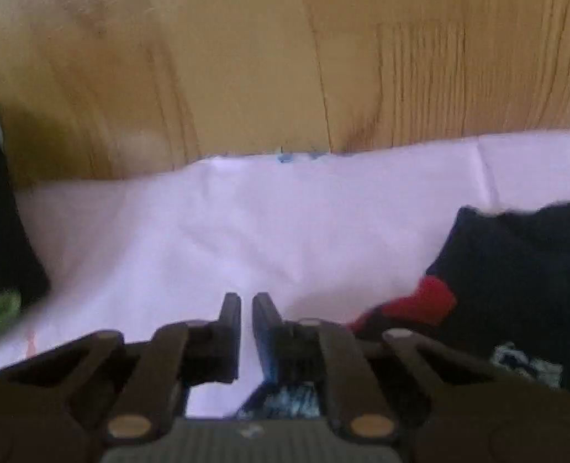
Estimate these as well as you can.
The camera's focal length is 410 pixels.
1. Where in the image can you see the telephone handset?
can't see any telephone handset
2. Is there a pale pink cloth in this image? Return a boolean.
true
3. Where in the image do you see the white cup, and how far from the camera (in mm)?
not in the image
